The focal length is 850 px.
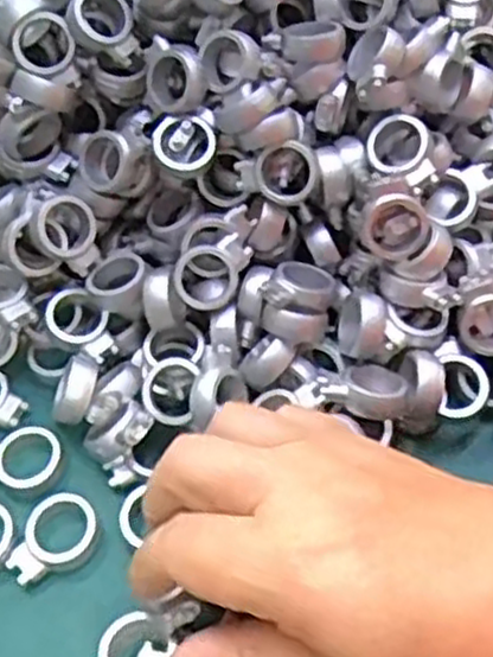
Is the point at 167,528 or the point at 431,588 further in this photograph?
the point at 167,528

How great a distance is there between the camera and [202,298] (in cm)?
36.2

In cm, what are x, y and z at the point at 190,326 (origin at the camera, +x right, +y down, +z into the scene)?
(-2.4, -0.2, 36.4)

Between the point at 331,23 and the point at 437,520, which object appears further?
the point at 331,23

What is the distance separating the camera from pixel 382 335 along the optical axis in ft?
1.10

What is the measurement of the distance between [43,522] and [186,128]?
0.16 meters

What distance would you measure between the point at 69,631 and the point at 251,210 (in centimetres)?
16.9

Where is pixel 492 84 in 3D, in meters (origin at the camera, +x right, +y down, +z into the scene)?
(0.104, -0.103, 0.347)

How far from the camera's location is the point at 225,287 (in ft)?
1.15

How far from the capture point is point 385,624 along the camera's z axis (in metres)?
0.24

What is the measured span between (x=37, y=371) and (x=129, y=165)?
0.10 m

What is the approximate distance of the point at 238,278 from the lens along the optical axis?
0.35m

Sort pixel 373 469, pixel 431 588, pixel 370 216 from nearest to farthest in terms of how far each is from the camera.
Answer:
pixel 431 588, pixel 373 469, pixel 370 216

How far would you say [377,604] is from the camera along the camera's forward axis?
0.24m

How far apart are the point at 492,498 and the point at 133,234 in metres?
0.19

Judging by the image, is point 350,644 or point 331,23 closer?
point 350,644

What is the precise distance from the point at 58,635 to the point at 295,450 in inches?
4.45

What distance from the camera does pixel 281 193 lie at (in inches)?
13.72

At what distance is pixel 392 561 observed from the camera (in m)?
0.25

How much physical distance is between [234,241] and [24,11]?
12.9 cm

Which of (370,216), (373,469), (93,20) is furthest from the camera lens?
(93,20)

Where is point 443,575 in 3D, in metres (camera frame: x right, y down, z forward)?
(0.054, 0.067, 0.246)

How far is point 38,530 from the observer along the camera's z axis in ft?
1.09
